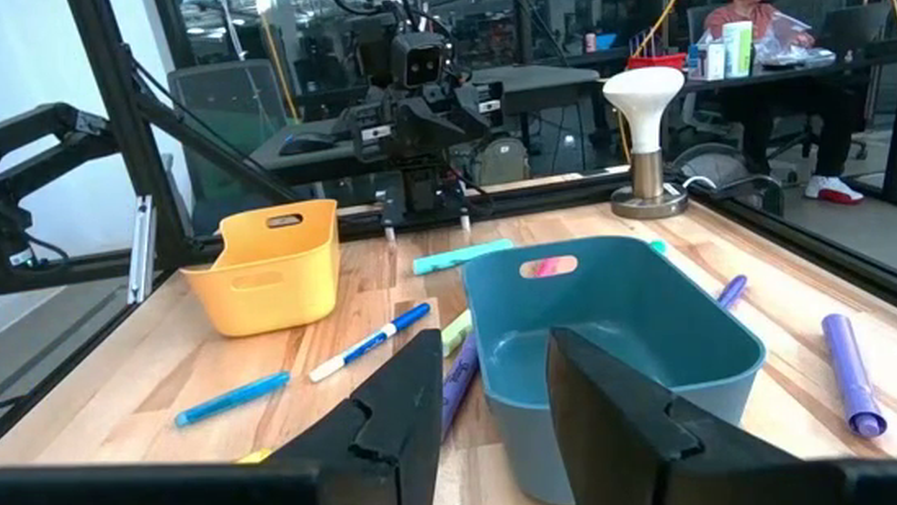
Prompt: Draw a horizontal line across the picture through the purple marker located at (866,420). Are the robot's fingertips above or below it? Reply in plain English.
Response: The robot's fingertips appear above the purple marker located at (866,420) in the picture.

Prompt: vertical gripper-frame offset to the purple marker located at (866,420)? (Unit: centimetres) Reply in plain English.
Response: In the tool frame, the up-or-down offset from the tool line to the purple marker located at (866,420) is 13.6 cm down.

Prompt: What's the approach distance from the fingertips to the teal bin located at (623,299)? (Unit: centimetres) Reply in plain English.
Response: The gripper's remaining advance to be level with the teal bin is 28.8 cm.

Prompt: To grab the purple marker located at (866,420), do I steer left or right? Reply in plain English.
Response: Aligning the TCP with the purple marker located at (866,420) requires a shift to the right.

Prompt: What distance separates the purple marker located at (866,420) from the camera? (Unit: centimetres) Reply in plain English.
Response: In this image, the depth of the purple marker located at (866,420) is roughly 30.0 cm.

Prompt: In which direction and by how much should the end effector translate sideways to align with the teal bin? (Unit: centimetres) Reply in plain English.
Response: Lining my fingers up with the teal bin takes a sideways move of 12.6 cm right.

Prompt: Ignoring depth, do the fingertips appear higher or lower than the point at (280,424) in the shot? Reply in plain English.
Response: In the shot, the fingertips appear higher than the point at (280,424).

